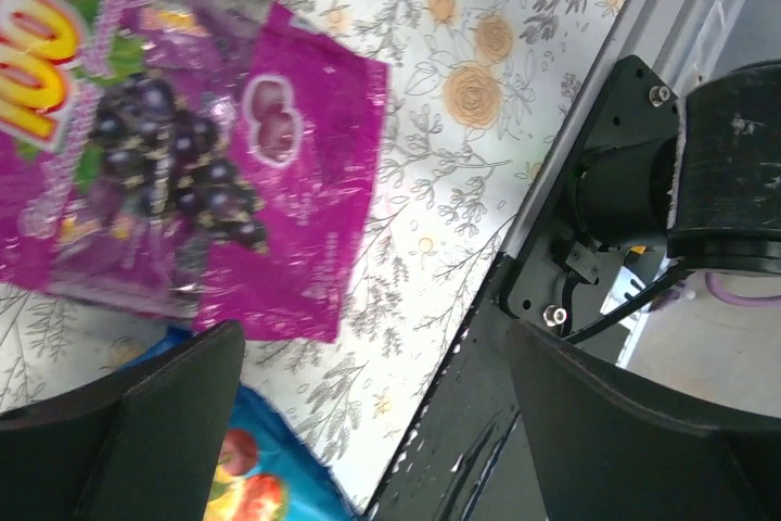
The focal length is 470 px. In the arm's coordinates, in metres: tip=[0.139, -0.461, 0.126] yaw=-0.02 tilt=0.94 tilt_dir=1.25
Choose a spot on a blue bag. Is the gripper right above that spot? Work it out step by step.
Blue bag: pixel (259, 478)
Where the gripper would land: (324, 307)
Offset right in the picture ≈ -0.027 m
Offset up in the picture ≈ -0.078 m
Picture right, in the arm's axes = (cos(yaw), sin(yaw)) = (cos(-0.02), sin(-0.02)) = (1.000, -0.020)
Picture up, in the arm's axes = (-sin(yaw), cos(yaw)) = (0.020, 1.000)
Move = offset right × picture right + offset up × picture up = -0.027 × (1.000, -0.020) + (-0.078) × (0.020, 1.000) = (-0.029, -0.077) m
Target = tip + move = (0.139, -0.461) + (-0.029, -0.077) = (0.110, -0.538) m
Distance to move = √((-0.029)² + (-0.077)²) = 0.082 m
Lined up (within 0.02 m)? 0.082 ≥ 0.02, so no
